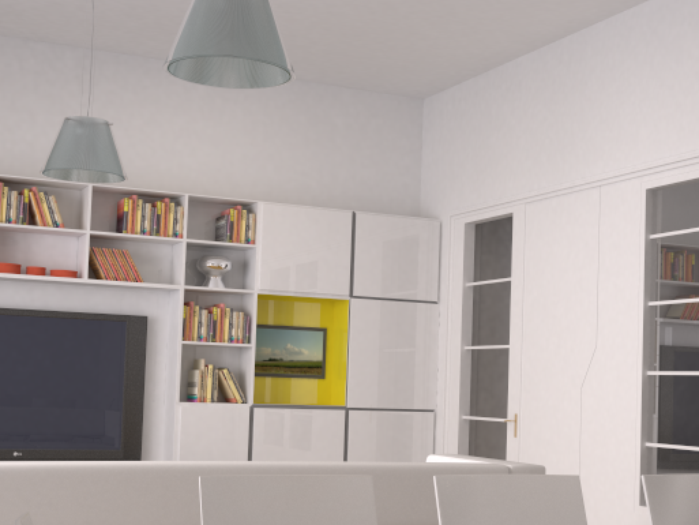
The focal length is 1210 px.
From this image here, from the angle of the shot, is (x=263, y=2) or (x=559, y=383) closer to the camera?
(x=263, y=2)

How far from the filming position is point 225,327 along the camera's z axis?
28.5ft

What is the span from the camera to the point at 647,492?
353 cm

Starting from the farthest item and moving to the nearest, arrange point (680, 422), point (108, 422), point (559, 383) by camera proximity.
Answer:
1. point (108, 422)
2. point (559, 383)
3. point (680, 422)

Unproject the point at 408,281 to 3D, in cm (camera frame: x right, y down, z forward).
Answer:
(45, 15, 921)

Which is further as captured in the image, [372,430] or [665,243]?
[372,430]

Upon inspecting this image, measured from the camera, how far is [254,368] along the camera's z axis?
342 inches

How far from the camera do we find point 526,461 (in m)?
7.98

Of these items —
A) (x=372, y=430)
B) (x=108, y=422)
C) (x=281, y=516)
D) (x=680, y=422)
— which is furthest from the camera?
(x=372, y=430)

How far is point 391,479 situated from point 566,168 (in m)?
3.55

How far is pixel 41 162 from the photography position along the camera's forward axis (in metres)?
8.58

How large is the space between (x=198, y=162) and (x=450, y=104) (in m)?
1.99

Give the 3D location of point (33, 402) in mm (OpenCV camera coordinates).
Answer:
(-2136, 953, 8253)

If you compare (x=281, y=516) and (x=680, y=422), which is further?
(x=680, y=422)

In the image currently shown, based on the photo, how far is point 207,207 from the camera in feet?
29.3

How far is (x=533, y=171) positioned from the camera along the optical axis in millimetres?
8194

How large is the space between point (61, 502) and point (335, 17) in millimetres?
4297

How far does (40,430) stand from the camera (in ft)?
27.1

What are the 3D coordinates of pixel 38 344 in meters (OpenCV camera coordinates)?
(-2.11, 0.56, 8.30)

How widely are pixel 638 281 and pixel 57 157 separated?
3.34 metres

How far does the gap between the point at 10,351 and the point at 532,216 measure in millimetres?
3631

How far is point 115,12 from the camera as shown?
789 cm

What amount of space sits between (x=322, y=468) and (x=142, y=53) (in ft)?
16.1
